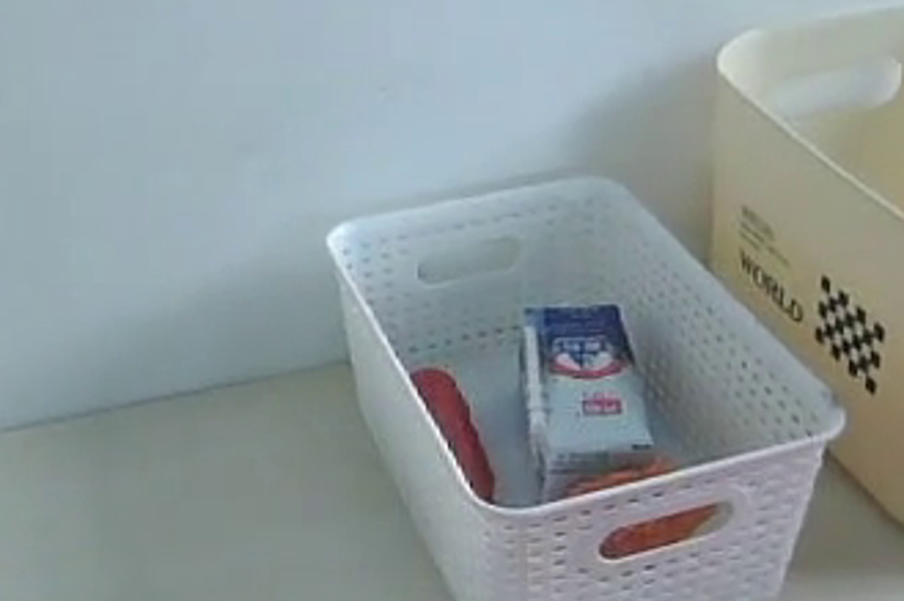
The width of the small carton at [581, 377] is 5 cm.
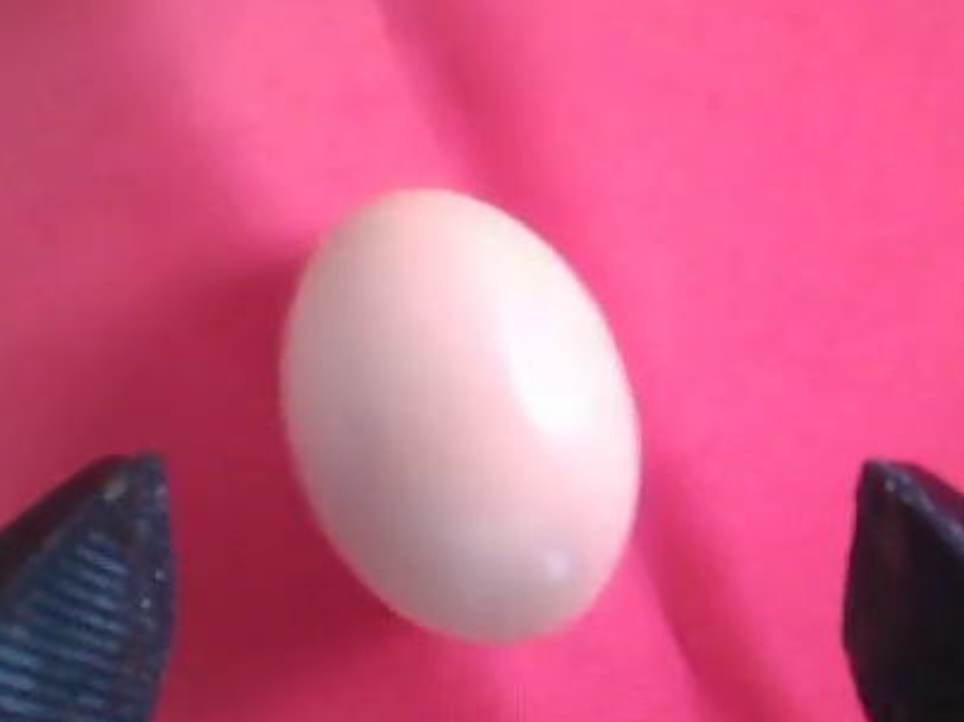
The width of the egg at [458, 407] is 4 cm.
